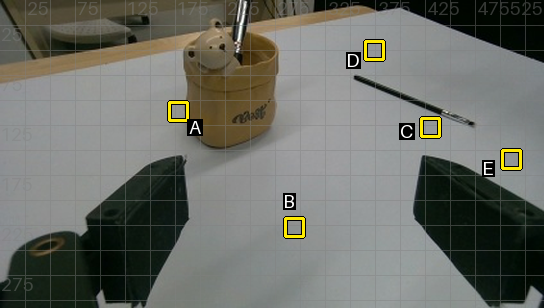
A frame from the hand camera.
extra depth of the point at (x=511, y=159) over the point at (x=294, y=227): 0.072m.
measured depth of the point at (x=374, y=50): 0.438m.
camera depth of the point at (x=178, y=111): 0.290m.
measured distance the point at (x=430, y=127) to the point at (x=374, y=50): 0.191m.
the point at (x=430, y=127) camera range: 0.303m.
